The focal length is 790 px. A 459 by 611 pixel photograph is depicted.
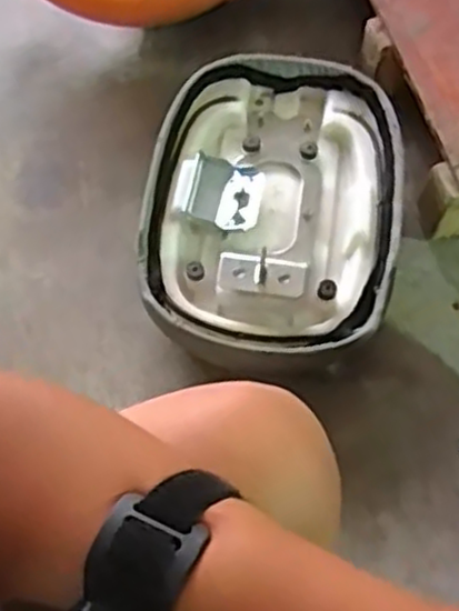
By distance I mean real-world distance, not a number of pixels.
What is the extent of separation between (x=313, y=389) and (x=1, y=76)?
1.947 ft

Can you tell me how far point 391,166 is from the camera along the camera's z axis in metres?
0.895

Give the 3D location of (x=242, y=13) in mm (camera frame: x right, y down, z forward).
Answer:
(17, -402, 1085)

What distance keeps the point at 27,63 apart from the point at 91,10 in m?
0.120

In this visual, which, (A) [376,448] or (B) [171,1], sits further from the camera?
(B) [171,1]

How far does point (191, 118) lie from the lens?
90.1 cm

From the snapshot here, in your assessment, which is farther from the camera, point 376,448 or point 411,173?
point 411,173

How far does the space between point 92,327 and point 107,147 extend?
0.237 m

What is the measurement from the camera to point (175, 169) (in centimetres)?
87.6

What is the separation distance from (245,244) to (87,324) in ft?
0.655

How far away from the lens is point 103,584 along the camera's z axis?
274 mm

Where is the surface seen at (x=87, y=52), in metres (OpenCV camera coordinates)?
(-0.195, -0.346, 1.063)

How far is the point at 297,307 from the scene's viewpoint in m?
0.852

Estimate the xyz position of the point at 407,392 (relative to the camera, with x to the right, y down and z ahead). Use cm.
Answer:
(19.2, 9.5, 87.8)

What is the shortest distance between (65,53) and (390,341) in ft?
1.912

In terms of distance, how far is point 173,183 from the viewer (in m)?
0.863

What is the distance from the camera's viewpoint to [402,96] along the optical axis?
0.976 m

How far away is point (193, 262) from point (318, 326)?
0.152m

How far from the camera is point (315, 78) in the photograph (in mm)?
936

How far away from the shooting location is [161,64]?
1068 millimetres
